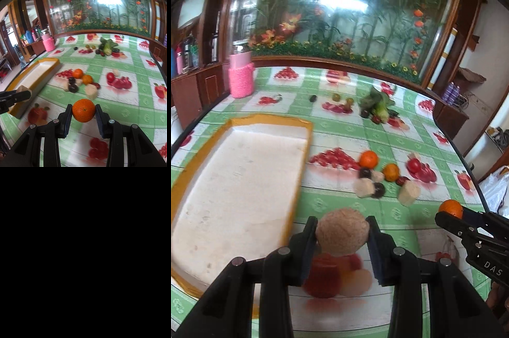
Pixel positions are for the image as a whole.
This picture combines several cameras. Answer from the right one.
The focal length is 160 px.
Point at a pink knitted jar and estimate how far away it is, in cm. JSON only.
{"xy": [241, 75], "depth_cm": 30.9}
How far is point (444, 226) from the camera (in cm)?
14.5
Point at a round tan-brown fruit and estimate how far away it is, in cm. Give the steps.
Pixel: (341, 229)
Edges: (316, 236), (369, 226)
Span in pixels = sqrt((369 - 316)**2 + (236 - 226)**2) = 54 px
Physical span ~ 3.5 cm
Distance from the camera = focal length * physical span / span in pixels = 160 * 3.5 / 54 = 10.4 cm
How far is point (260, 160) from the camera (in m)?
0.242
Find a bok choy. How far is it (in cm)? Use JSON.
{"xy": [379, 106], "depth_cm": 40.2}
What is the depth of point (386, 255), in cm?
7.3
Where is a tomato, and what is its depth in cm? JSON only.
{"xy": [414, 164], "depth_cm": 29.7}
